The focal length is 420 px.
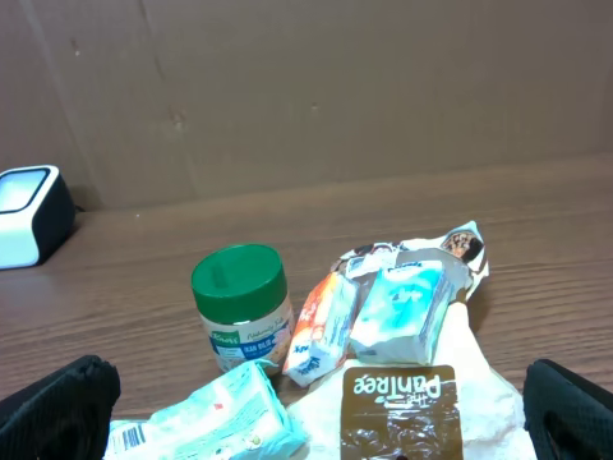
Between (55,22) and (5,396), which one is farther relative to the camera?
(55,22)

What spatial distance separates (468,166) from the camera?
23.93 inches

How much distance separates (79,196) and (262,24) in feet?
1.232

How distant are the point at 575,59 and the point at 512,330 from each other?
0.433 meters

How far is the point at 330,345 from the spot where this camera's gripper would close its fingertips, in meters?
0.185

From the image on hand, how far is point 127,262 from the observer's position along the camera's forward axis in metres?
0.494

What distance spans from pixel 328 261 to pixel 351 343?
181 mm

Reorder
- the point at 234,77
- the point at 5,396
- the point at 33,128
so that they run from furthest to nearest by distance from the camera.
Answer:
the point at 33,128 → the point at 234,77 → the point at 5,396

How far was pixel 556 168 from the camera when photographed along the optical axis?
0.562 m

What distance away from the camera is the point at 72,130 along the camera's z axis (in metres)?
0.595

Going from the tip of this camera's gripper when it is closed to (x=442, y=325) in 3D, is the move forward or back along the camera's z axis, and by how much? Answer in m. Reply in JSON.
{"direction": "forward", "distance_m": 0.168}

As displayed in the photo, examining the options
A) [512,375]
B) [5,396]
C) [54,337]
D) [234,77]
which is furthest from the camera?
[234,77]

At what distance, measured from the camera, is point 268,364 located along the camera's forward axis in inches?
11.70

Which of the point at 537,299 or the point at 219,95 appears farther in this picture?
the point at 219,95

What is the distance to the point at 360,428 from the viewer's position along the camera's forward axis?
0.239m

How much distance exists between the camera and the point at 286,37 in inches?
20.92

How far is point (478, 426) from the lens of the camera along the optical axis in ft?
0.741

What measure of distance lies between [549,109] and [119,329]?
24.07 inches

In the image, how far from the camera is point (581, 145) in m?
0.595

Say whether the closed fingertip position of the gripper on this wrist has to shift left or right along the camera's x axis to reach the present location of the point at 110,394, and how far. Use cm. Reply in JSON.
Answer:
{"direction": "left", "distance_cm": 4.9}

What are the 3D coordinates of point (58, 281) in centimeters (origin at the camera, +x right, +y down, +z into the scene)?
(-27.8, 5.8, 47.7)

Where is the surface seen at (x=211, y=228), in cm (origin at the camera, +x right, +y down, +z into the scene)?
(-12.2, -0.2, 54.5)

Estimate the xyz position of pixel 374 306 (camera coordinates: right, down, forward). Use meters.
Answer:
(0.046, 0.051, 0.275)

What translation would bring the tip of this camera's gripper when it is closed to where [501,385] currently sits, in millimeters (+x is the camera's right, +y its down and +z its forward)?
(109, 56, 140)

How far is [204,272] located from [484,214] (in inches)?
13.40

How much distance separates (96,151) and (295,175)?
0.288 meters

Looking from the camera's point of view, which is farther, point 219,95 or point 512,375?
point 219,95
